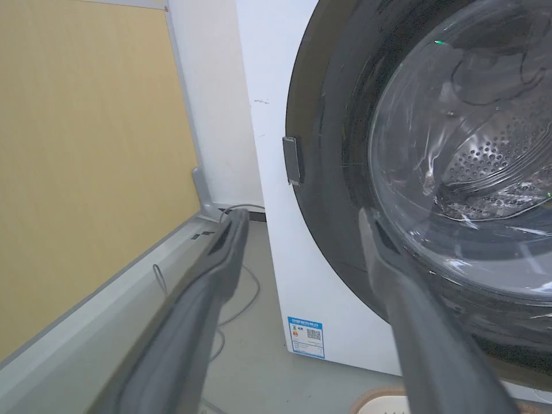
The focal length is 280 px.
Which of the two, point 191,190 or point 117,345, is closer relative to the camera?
point 117,345

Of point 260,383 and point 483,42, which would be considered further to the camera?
point 260,383

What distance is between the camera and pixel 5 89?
1.898 feet

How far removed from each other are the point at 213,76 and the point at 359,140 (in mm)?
758

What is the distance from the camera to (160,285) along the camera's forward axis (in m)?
0.911

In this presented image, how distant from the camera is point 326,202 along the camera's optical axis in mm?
355

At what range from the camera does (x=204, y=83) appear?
958 mm

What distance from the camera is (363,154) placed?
13.54 inches

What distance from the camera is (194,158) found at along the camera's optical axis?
1075 millimetres

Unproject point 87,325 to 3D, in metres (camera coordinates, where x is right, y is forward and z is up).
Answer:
(-0.506, 0.804, -0.320)

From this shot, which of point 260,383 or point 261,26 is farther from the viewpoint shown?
point 260,383

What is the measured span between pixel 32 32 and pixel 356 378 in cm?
97.1

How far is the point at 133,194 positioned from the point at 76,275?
0.832ft

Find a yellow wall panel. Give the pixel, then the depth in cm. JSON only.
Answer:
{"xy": [58, 144], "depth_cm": 68.2}

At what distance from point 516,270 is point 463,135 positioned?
19.7cm

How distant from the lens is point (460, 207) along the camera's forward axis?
0.362 meters

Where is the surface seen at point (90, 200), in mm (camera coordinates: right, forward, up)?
(-475, 766, 17)

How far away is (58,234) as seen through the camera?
70.9 centimetres
